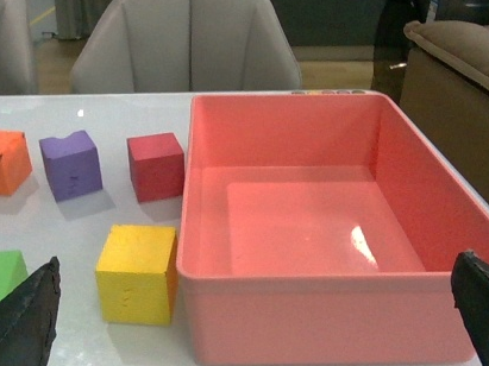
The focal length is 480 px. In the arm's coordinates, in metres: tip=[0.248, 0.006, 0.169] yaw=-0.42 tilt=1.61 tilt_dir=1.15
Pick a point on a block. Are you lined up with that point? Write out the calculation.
Block: at (135, 272)
Spot straight below the gripper: below the picture
Offset right in the picture: about -0.064 m
Offset up in the picture: about 0.218 m
Picture right, in the arm's axes = (cos(yaw), sin(yaw)) = (cos(-0.42), sin(-0.42)) = (0.913, -0.408)
Picture up, in the arm's axes = (-sin(yaw), cos(yaw)) = (0.408, 0.913)
Move = offset right * picture right + offset up * picture up = -0.064 * (0.913, -0.408) + 0.218 * (0.408, 0.913) = (0.031, 0.225) m
Goal = tip + move = (0.248, 0.006) + (0.031, 0.225) = (0.279, 0.231) m
Distance to move = sqrt(0.031^2 + 0.225^2) = 0.227 m
Lined up (within 0.02 m)? 0.227 >= 0.02, so no
